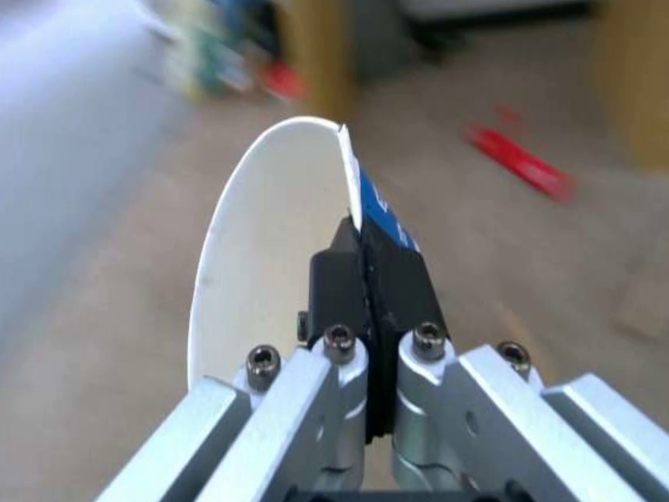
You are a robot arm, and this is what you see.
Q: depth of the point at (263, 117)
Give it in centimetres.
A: The depth is 127.9 centimetres.
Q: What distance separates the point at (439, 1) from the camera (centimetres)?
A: About 126.1 centimetres.
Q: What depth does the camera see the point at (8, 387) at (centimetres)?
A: Its depth is about 78.5 centimetres.
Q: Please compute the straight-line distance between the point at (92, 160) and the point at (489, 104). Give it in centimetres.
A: approx 137.1 centimetres
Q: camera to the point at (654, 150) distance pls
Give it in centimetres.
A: The depth is 77.3 centimetres.
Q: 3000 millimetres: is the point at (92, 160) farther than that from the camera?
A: No
